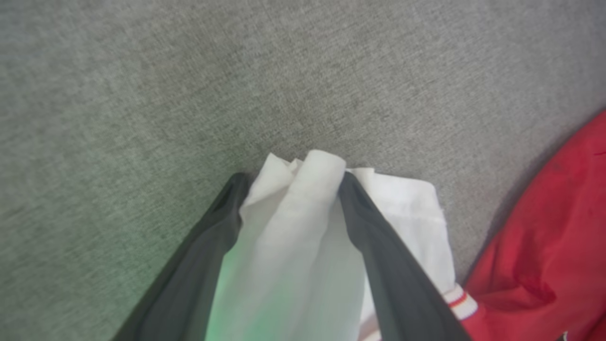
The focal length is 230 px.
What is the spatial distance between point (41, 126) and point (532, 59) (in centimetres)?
21.1

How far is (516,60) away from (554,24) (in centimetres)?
3.0

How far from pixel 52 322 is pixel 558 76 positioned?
253mm

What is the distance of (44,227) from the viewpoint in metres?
0.080

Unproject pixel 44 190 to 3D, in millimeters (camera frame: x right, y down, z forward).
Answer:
(-93, 10, 79)

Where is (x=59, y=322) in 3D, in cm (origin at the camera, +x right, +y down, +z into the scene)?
(-9.6, 6.4, 8.4)

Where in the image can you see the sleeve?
(293, 227)

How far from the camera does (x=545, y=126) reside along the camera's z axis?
11.3cm

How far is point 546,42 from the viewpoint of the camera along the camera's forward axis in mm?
107

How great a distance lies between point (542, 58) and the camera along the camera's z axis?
0.353 ft

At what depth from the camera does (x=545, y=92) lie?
110mm

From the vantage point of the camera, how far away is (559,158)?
0.380 ft

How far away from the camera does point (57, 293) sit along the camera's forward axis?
8.3 cm

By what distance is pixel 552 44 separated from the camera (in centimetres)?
10.7
